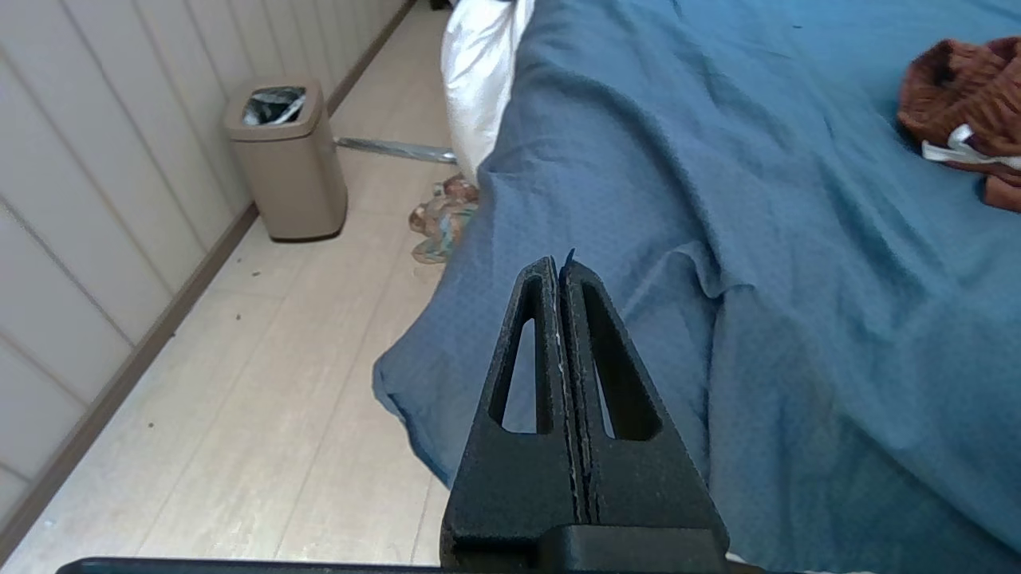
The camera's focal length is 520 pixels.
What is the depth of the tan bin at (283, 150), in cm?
106.2
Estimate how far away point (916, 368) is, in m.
0.314
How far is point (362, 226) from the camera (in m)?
1.197
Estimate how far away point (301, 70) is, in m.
1.305
